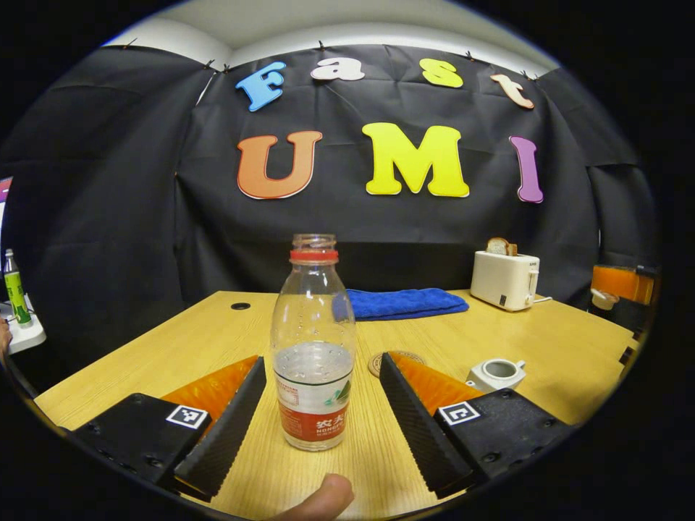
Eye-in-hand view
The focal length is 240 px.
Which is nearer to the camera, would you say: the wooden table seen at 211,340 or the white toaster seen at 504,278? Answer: The wooden table.
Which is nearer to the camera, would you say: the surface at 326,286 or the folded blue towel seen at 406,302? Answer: The surface at 326,286.
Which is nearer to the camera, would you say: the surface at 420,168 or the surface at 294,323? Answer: The surface at 294,323.
